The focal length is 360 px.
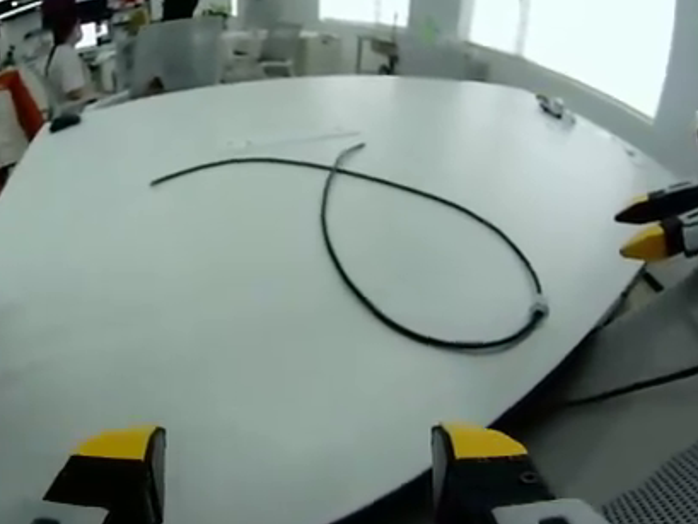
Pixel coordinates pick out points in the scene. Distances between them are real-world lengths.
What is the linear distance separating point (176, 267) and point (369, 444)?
0.869ft

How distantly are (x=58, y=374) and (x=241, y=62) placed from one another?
317.5 centimetres

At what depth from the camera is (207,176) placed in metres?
0.517

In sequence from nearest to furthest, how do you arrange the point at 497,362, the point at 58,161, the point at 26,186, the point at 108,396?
the point at 108,396
the point at 497,362
the point at 26,186
the point at 58,161

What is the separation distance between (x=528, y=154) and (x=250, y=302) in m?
0.778

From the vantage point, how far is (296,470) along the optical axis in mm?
215

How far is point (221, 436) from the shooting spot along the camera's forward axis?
0.740 ft

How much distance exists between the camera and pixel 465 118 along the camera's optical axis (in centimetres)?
94.8

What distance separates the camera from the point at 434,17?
7.953 ft

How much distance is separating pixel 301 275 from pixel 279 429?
16.9 centimetres

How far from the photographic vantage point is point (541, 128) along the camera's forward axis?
1.066 metres

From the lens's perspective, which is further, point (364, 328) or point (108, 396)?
point (364, 328)

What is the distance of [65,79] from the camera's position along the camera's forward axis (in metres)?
1.552

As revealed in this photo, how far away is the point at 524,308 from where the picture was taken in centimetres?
37.0

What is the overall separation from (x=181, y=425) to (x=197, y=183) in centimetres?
37.7

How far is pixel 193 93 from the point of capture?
94.9cm

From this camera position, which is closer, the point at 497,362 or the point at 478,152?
the point at 497,362

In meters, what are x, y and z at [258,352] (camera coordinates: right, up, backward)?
(-0.074, -0.076, -0.289)

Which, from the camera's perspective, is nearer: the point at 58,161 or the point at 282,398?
the point at 282,398

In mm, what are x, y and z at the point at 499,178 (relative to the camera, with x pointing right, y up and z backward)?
(291, 158, -638)

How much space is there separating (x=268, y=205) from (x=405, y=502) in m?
0.383

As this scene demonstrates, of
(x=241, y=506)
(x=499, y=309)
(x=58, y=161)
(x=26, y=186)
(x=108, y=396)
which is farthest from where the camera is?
(x=58, y=161)

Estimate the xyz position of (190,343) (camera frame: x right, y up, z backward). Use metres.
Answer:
(-0.135, -0.071, -0.283)
